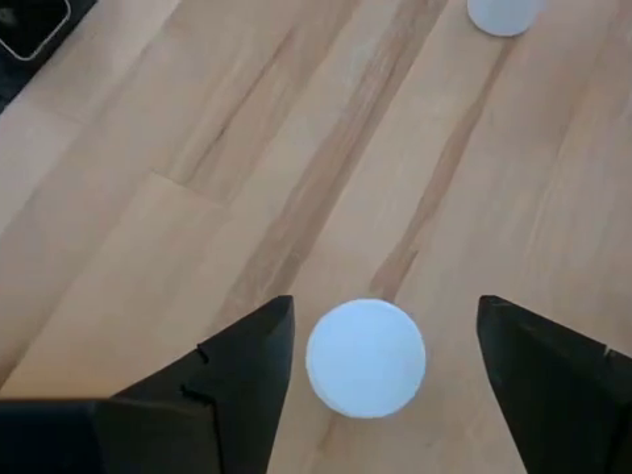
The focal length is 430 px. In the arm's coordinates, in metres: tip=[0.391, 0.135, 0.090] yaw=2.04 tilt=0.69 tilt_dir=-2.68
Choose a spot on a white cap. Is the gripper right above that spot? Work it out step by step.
White cap: pixel (365, 349)
Where the gripper would land: (377, 325)
Gap right in the image: about -0.004 m
Gap up in the image: about -0.007 m
Image right, in the arm's axes = (cos(yaw), sin(yaw)) = (cos(2.04), sin(2.04)) = (-0.452, 0.892)
Image up, in the arm's axes = (-sin(yaw), cos(yaw)) = (-0.892, -0.452)
Move = gap right * image right + gap up * image up = -0.004 * (-0.452, 0.892) + (-0.007) * (-0.892, -0.452) = (0.008, 0.000) m
Goal = tip + move = (0.391, 0.135) + (0.008, 0.000) = (0.399, 0.135) m
Length of the move = sqrt(0.008^2 + 0.000^2) = 0.008 m
Lined up (within 0.02 m)? 0.008 < 0.02, so yes
